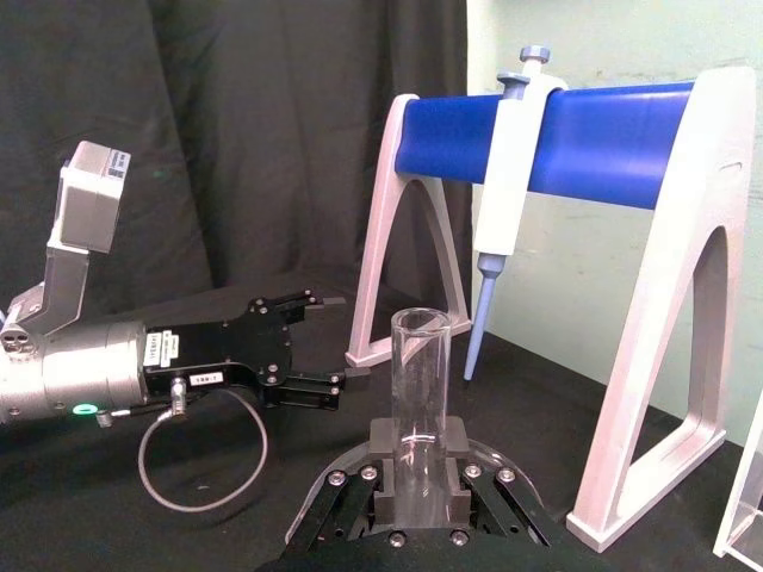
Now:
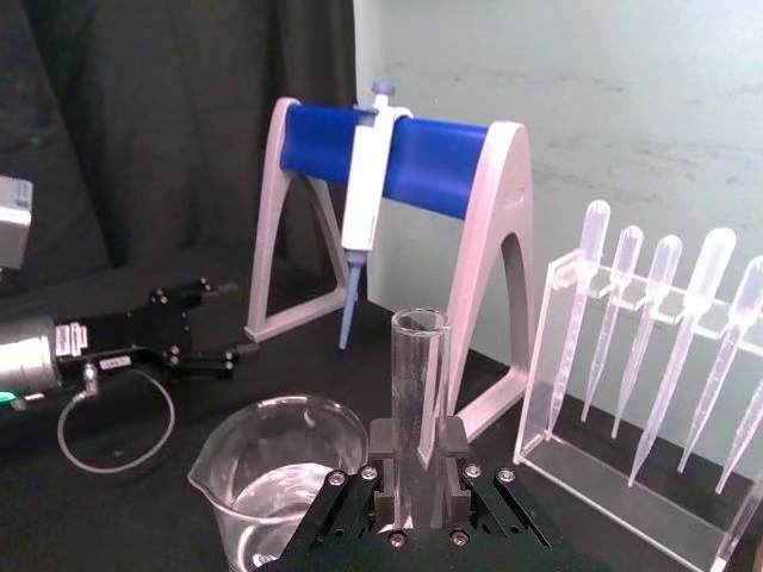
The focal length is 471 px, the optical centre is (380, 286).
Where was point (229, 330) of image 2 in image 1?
[329, 355]
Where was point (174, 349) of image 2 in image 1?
[272, 367]
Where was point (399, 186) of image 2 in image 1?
[551, 175]
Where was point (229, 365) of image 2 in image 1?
[334, 390]
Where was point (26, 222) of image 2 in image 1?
[118, 195]
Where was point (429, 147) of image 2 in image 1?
[596, 120]
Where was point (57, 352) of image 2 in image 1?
[146, 361]
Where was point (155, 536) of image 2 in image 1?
out of view
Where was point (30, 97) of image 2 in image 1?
[151, 116]
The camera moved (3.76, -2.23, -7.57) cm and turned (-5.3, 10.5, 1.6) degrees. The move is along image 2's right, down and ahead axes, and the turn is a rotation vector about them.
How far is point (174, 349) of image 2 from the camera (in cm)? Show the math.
In image 1: (272, 367)
Lens distortion: small
Corrected for the turn = (272, 367) rotated by (5.3, -10.5, -1.6) degrees = (180, 331)
Parallax in y = 331 - 349 = -18 px
Pixels from centre = 331 - 286 = 45 px
Depth = (focal length × move down - pixels from centre × move ahead) / parallax = (471 × (-2.23) - 45 × (-7.57)) / (-18) = (-1050.33 - (-340.65)) / (-18) = -709.68 / (-18) = 39.4 cm
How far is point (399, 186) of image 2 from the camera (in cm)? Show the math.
In image 1: (551, 175)
Lens distortion: small
Corrected for the turn = (551, 175) rotated by (5.3, -10.5, -1.6) degrees = (458, 131)
Parallax in x = 458 - 399 = 59 px
Pixels from centre = 458 - 380 = 78 px
Depth = (focal length × move right - pixels from centre × move ahead) / parallax = (471 × 3.76 - 78 × (-7.57)) / 59 = (1770.96 - (-590.46)) / 59 = 2361.42 / 59 = 40.0 cm
